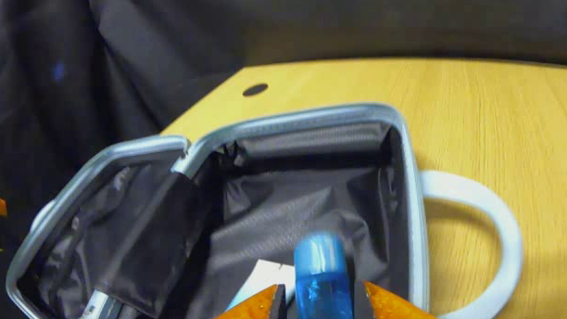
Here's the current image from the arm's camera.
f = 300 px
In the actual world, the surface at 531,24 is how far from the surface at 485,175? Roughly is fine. Somewhere around 365 mm.
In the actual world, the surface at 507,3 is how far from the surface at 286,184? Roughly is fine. Somewhere around 493 mm.
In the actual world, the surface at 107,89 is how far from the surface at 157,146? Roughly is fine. Somewhere around 627 mm.
